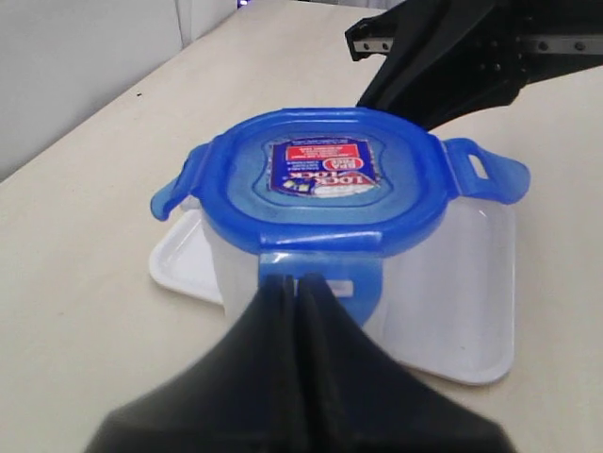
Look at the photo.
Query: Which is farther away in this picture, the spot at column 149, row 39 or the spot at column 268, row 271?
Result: The spot at column 149, row 39.
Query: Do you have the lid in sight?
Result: Yes.
